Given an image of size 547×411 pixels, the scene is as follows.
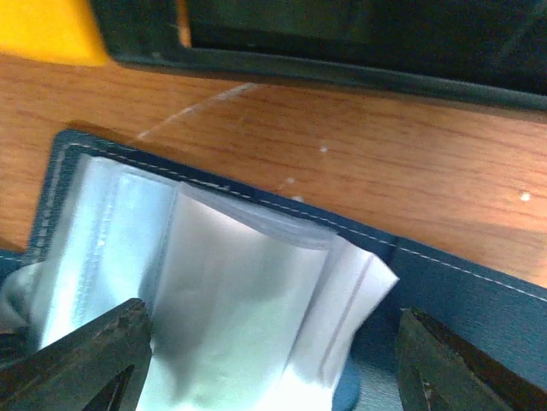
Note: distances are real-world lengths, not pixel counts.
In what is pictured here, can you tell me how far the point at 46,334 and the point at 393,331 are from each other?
10.4 cm

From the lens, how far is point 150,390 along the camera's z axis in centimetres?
9.3

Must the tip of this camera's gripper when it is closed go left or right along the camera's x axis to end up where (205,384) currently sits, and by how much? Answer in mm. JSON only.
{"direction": "left", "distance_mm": 20}

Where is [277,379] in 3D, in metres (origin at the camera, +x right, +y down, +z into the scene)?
(0.001, 0.050, 0.095)

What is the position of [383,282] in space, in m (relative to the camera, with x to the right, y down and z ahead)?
(0.032, 0.023, 0.098)

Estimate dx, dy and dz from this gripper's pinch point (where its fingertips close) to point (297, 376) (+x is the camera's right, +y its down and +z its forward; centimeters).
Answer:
(0.5, 1.8, 0.2)

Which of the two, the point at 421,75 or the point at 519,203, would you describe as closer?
the point at 421,75

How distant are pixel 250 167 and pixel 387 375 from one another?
7.7 centimetres

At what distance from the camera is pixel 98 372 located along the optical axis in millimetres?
68

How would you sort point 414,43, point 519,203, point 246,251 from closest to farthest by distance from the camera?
point 414,43
point 246,251
point 519,203

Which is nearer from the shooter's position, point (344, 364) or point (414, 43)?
point (414, 43)

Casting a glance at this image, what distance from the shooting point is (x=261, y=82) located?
0.070m

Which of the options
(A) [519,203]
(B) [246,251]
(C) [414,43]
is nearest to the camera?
(C) [414,43]

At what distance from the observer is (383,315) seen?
0.103m

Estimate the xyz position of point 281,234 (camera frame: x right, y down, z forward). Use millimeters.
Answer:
(2, 8, 89)

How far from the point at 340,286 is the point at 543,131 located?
0.080m

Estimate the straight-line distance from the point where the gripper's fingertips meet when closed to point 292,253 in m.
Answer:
0.022

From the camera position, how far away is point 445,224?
0.352 feet

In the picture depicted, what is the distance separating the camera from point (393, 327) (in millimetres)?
103

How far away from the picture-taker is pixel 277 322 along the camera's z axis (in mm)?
90

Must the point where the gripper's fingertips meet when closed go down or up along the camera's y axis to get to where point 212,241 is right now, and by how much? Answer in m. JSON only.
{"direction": "up", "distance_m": 0.023}

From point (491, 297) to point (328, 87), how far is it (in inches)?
3.40

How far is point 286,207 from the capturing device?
0.101m

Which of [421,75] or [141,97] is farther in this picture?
[141,97]

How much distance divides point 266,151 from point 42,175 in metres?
0.066

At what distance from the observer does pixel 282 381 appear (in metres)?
0.096

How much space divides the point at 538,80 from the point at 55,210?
12.1cm
